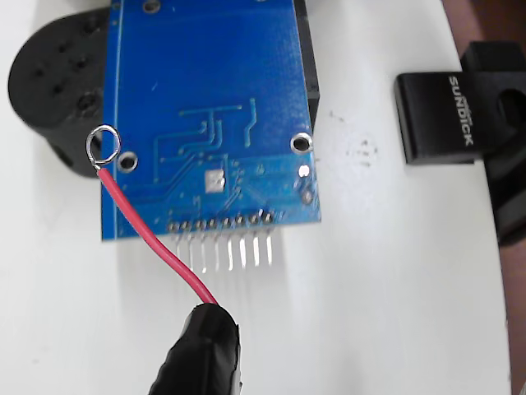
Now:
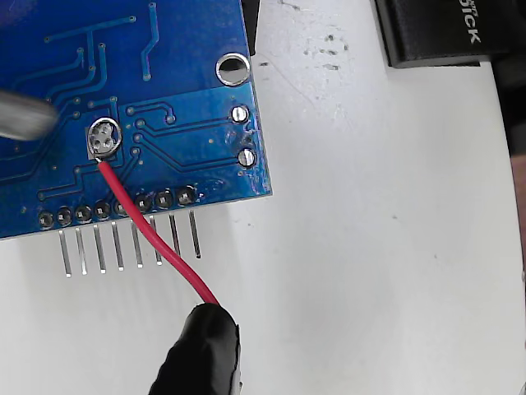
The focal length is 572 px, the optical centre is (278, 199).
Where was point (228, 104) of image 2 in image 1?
[297, 164]
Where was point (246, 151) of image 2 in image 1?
[307, 193]
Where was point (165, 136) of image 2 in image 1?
[257, 181]
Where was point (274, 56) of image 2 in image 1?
[325, 154]
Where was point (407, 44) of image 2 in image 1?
[418, 145]
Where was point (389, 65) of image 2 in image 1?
[406, 163]
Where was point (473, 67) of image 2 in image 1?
[469, 165]
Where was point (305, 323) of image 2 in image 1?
[337, 348]
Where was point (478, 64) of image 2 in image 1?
[473, 162]
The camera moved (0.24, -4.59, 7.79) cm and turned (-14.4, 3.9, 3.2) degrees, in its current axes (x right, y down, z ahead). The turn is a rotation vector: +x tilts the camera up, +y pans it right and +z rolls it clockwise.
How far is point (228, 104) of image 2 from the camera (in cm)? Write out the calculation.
Same point in image 1: (297, 164)
Lens distortion: small
With the camera's turn undone = (297, 164) rotated by (14.4, -3.9, -3.2) degrees = (252, 14)
Parallax in y = 14 − 104 = -90 px
Pixels from centre = 14 − 199 = -185 px
Depth = (focal length × move down − pixels from centre × move ahead) / parallax = (572 × (-4.59) − (-185) × 7.79) / (-90) = (-2625.48 − (-1441.15)) / (-90) = -1184.33 / (-90) = 13.2 cm
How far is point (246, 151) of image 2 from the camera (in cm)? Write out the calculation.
Same point in image 1: (307, 193)
Lens distortion: small
With the camera's turn undone = (307, 193) rotated by (14.4, -3.9, -3.2) degrees = (264, 45)
Parallax in y = 45 − 151 = -106 px
Pixels from centre = 45 − 199 = -154 px
Depth = (focal length × move down − pixels from centre × move ahead) / parallax = (572 × (-4.59) − (-154) × 7.79) / (-106) = (-2625.48 − (-1199.66)) / (-106) = -1425.82 / (-106) = 13.5 cm
